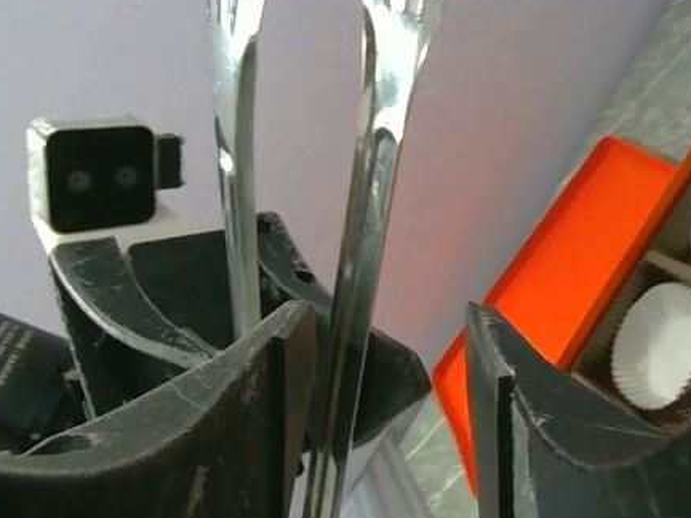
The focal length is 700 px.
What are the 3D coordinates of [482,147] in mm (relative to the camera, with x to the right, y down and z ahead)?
(148, -120, 733)

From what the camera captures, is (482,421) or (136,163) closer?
(482,421)

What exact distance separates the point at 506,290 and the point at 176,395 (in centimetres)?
66.2

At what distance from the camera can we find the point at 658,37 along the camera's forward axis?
690mm

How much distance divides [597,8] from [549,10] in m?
0.057

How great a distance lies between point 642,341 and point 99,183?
1.264ft

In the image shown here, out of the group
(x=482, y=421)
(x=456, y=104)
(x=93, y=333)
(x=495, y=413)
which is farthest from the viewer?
(x=456, y=104)

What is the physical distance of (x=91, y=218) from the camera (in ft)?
0.905

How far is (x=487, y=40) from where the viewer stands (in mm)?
704

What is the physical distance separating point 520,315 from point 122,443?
2.098ft

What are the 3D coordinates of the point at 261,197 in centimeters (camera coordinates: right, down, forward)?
(-8.2, -6.3, 71.0)

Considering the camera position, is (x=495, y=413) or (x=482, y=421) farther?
(x=482, y=421)

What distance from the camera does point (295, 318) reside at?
0.438 feet

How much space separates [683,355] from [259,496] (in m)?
0.411

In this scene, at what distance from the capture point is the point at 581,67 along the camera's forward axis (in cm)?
72.9

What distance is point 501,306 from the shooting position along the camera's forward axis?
0.724 meters

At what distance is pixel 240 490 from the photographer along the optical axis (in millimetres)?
95

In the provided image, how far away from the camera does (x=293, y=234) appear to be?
2.372ft

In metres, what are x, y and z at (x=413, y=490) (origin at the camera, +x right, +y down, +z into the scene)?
(0.071, 0.234, 0.709)

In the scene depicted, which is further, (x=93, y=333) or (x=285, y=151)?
(x=285, y=151)

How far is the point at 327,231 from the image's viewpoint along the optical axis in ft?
2.390

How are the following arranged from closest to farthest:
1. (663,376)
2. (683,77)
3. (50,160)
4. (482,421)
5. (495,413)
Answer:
(495,413)
(482,421)
(50,160)
(663,376)
(683,77)

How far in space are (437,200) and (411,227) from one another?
40 mm
